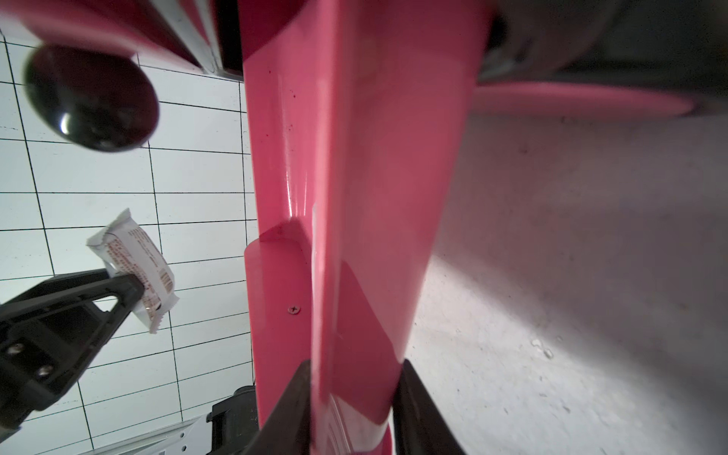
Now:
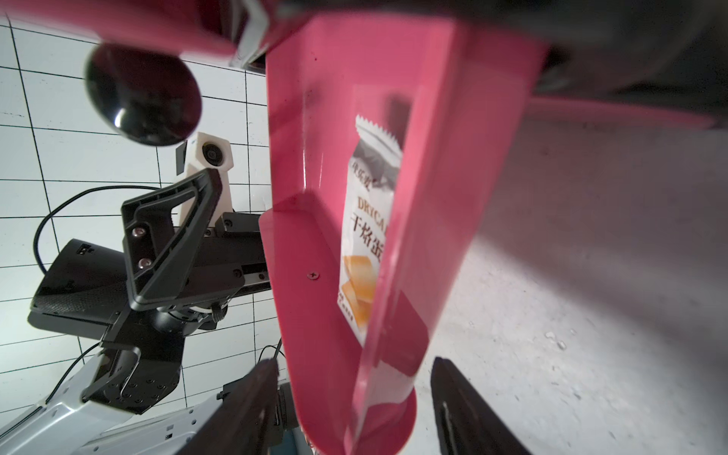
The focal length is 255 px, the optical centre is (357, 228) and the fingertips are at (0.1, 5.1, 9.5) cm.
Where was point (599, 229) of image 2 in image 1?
[581, 230]
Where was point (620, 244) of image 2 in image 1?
[603, 245]
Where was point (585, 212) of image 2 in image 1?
[566, 212]
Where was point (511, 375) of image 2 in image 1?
[499, 386]
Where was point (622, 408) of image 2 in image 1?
[613, 423]
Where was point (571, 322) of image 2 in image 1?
[557, 328]
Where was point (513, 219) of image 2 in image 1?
[495, 222]
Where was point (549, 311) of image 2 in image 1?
[535, 317]
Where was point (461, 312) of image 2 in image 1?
[448, 319]
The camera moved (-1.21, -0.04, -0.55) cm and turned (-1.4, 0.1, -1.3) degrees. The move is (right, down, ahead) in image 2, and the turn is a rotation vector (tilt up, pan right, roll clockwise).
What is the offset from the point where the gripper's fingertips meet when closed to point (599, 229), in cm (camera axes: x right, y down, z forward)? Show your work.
Same point in image 1: (581, 230)
Lens distortion: small
Corrected for the turn = (581, 230) rotated by (1.4, -0.1, 1.3) degrees = (580, 229)
Disparity in x = 580 − 599 = -19 px
Pixels from centre = 580 − 357 = 223 px
Depth = (focal length × move right − pixels from centre × move ahead) / disparity = (255 × (-1.21) − 223 × (-0.55)) / (-19) = (-308.55 − (-122.65)) / (-19) = -185.9 / (-19) = 9.8 cm
Right of the camera = (x − centre x) × depth / focal length = (599 − 357) × 9.8 / 255 = 9.3 cm
Down from the camera = (y − centre y) × depth / focal length = (229 − 228) × 9.8 / 255 = 0.0 cm
Offset = (right, down, depth) − fingertips = (9.3, 0.0, 9.8) − (0.1, 5.1, 9.5) = (9.2, -5.1, 0.3) cm
If I closed now, would that point be between the fingertips? no
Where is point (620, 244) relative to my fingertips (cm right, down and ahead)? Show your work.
Same point in image 1: (603, 245)
Lens distortion: small
Corrected for the turn = (603, 245) rotated by (1.4, -0.1, 1.3) degrees = (601, 244)
Disparity in x = 601 − 620 = -19 px
Pixels from centre = 601 − 357 = 244 px
Depth = (focal length × move right − pixels from centre × move ahead) / disparity = (255 × (-1.21) − 244 × (-0.55)) / (-19) = (-308.55 − (-134.2)) / (-19) = -174.35 / (-19) = 9.2 cm
Right of the camera = (x − centre x) × depth / focal length = (620 − 357) × 9.2 / 255 = 9.5 cm
Down from the camera = (y − centre y) × depth / focal length = (244 − 228) × 9.2 / 255 = 0.6 cm
Offset = (right, down, depth) − fingertips = (9.5, 0.6, 9.2) − (0.1, 5.1, 9.5) = (9.4, -4.5, -0.3) cm
If I closed now, would that point be between the fingertips? no
